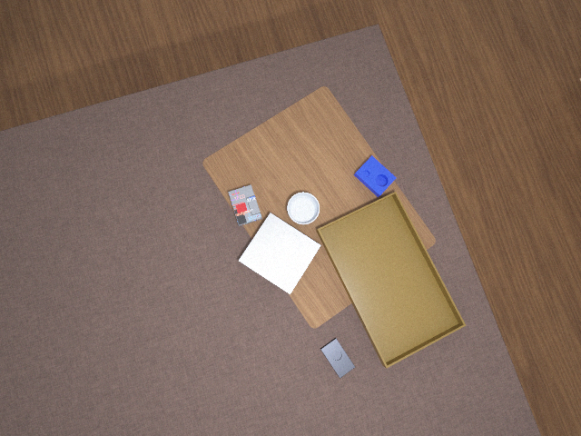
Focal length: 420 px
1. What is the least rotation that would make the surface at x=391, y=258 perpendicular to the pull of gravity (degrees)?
0°
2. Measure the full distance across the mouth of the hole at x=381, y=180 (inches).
0.9 inches
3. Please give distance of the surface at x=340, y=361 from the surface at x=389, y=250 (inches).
8.7 inches
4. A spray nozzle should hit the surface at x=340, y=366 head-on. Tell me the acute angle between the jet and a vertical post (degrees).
1°
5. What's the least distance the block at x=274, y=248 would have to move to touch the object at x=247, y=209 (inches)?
0.3 inches
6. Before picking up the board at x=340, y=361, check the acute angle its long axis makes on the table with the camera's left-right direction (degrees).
56°
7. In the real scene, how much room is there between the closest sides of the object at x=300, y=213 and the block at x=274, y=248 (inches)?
0.4 inches
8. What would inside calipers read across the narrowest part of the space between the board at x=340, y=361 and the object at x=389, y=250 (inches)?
1.8 inches
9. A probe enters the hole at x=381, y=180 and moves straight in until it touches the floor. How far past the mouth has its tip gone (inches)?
0.5 inches
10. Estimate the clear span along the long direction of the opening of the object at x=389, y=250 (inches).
10.5 inches
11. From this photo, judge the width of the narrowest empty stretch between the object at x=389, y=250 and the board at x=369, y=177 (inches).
0.2 inches
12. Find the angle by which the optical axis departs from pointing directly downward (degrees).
9°
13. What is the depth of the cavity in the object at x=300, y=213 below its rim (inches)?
0.8 inches
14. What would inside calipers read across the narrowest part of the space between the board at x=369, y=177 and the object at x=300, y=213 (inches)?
3.6 inches
